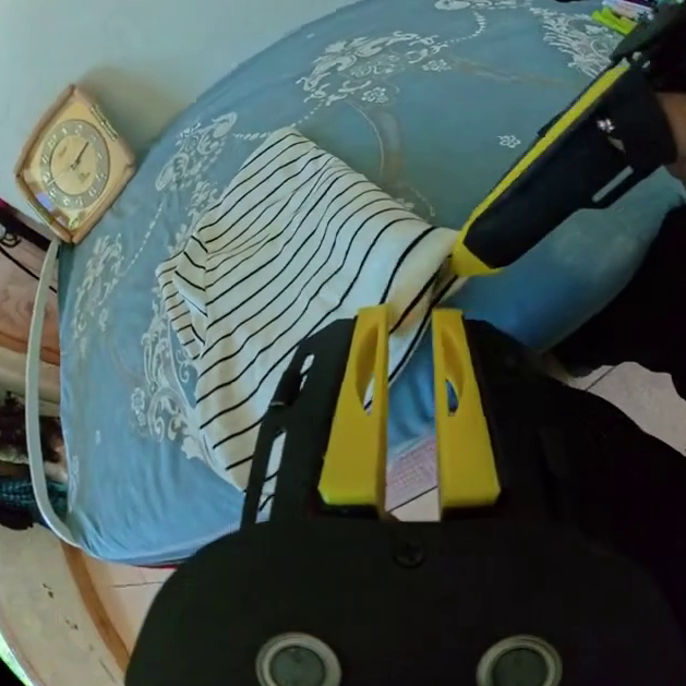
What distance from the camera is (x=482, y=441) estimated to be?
0.224 feet

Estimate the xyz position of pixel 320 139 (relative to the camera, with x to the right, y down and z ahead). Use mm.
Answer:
(-45, -286, 377)

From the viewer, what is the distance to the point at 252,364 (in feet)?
0.95

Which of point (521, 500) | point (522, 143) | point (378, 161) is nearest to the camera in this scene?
point (521, 500)

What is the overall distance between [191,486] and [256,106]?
0.65 m

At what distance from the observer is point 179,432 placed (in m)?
0.36

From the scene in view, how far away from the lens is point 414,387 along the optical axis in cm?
23.4

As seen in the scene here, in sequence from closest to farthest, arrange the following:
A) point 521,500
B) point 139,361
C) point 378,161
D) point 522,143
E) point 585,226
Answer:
point 521,500
point 585,226
point 522,143
point 378,161
point 139,361

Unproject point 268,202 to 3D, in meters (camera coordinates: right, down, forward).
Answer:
(-0.100, -0.173, 0.358)

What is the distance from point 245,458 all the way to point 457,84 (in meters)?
0.51

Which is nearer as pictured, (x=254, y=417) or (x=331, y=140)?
(x=254, y=417)

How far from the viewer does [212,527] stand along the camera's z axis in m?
0.32

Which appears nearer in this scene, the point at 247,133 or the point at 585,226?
the point at 585,226

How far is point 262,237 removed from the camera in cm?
34.2

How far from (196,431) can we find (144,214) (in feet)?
1.65

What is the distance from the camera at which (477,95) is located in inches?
11.03

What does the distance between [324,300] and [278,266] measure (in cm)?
8.2

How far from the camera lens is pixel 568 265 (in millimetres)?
203

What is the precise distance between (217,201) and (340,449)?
49.2 centimetres

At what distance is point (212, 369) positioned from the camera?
12.10 inches

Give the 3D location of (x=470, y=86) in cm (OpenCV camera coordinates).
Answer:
(15.2, -34.2, 28.8)

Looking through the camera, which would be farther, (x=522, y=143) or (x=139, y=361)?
(x=139, y=361)

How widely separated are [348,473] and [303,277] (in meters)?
0.24
